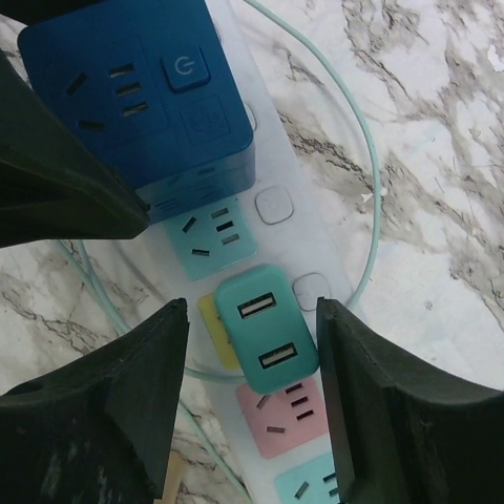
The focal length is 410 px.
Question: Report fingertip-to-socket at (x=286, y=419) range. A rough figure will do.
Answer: Approximately 6 cm.

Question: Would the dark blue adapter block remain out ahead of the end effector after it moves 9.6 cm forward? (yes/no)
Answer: No.

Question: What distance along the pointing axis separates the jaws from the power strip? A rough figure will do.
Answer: Approximately 5 cm.

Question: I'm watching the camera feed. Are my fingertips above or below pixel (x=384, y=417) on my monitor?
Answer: The fingertips appear above pixel (x=384, y=417) in the image.

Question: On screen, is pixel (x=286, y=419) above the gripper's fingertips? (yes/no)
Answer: No.

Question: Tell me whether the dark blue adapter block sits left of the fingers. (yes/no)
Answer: Yes.

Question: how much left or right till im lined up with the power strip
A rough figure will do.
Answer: My estimate is 1 cm to the right.

